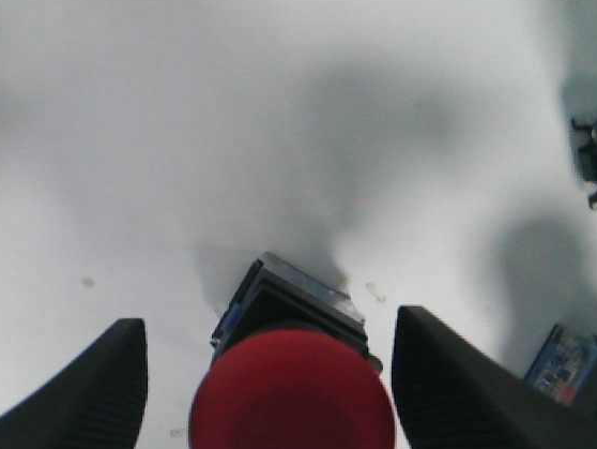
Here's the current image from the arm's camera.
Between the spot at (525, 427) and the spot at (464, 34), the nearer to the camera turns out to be the spot at (525, 427).
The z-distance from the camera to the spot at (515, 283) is 17.2 cm.
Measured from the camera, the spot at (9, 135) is 16.8 cm away.
